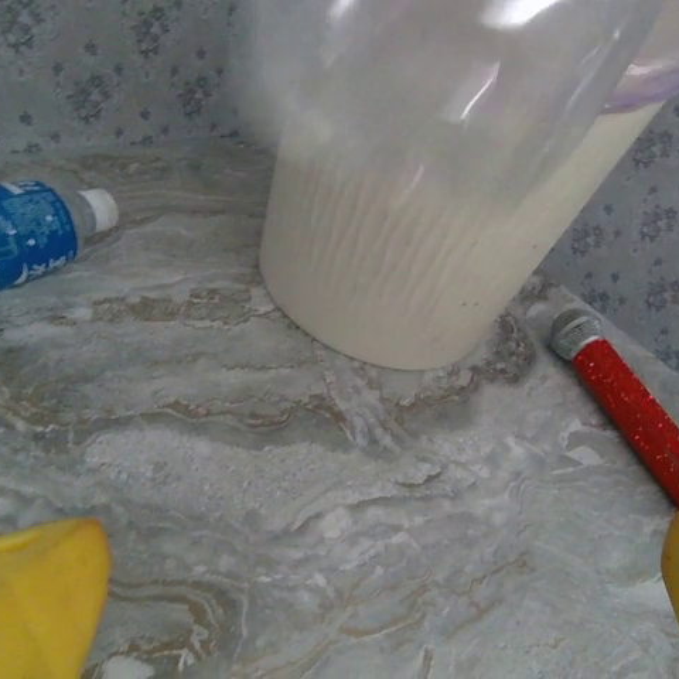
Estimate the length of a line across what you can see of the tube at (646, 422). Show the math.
Physical size ~ 4.0 cm
Endpoints: (626, 439), (663, 409)
Size in pixels = sqrt((663 - 626)**2 + (439 - 409)**2) = 48 px
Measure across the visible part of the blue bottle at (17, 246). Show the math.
Physical size ~ 6.5 cm
Endpoints: (9, 182), (22, 283)
Size in pixels = sqrt((22 - 9)**2 + (283 - 182)**2) = 102 px
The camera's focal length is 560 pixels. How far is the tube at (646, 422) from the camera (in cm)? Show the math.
Distance from the camera = focal length * physical size / size in pixels = 560 * 4.0 / 48 = 46.7 cm
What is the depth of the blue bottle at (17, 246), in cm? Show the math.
Distance from the camera = focal length * physical size / size in pixels = 560 * 6.5 / 102 = 35.7 cm
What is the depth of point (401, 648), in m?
0.295
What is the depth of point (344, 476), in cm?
36.2
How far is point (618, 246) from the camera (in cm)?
69.5
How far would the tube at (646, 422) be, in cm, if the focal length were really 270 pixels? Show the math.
Distance from the camera = focal length * physical size / size in pixels = 270 * 4.0 / 48 = 22.5 cm
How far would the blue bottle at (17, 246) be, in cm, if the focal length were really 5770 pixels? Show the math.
Distance from the camera = focal length * physical size / size in pixels = 5770 * 6.5 / 102 = 367.7 cm
